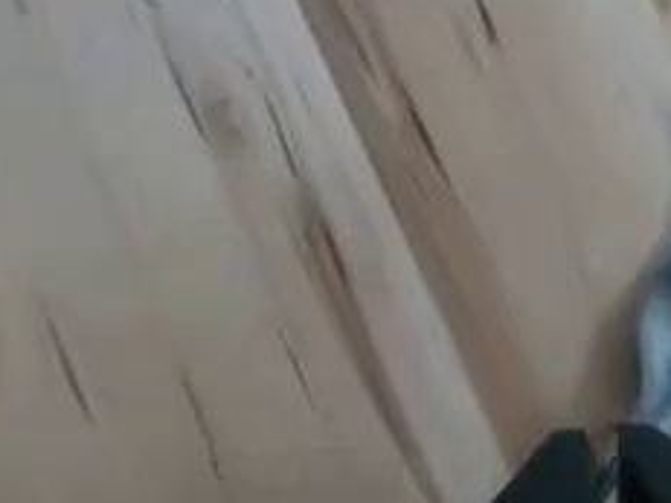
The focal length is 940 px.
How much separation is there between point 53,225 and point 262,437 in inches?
1.50

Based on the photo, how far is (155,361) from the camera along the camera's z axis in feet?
0.424

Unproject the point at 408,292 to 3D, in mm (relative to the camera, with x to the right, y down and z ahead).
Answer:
(10, 6, 128)

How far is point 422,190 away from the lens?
0.420 feet

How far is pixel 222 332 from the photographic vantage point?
129mm

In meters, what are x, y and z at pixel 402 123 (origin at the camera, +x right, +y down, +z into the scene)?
(0.009, -0.017, 0.128)

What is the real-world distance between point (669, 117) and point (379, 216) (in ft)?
0.140

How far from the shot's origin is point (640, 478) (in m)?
0.084

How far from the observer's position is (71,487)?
0.425 ft

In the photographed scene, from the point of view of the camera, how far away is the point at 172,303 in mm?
129

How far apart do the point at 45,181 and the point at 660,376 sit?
8.5 centimetres

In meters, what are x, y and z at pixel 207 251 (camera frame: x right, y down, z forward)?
(-0.016, 0.000, 0.129)

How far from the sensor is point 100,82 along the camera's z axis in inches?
5.10

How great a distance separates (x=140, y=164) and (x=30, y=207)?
0.015 meters

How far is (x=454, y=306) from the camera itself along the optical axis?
12.8 cm

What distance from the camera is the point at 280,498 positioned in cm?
12.9

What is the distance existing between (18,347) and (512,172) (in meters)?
0.068

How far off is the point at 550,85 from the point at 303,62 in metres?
0.033
